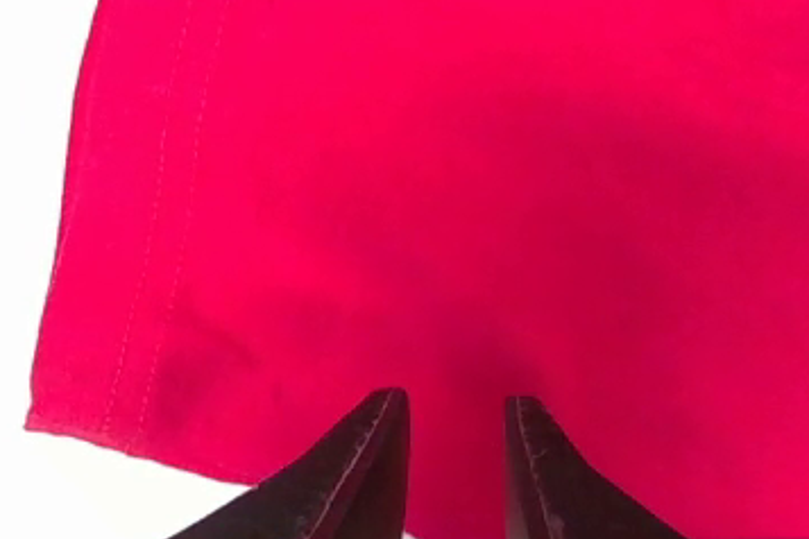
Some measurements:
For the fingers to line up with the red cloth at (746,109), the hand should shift 0.05 m to the right.
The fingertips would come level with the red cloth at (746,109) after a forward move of 0.05 m.
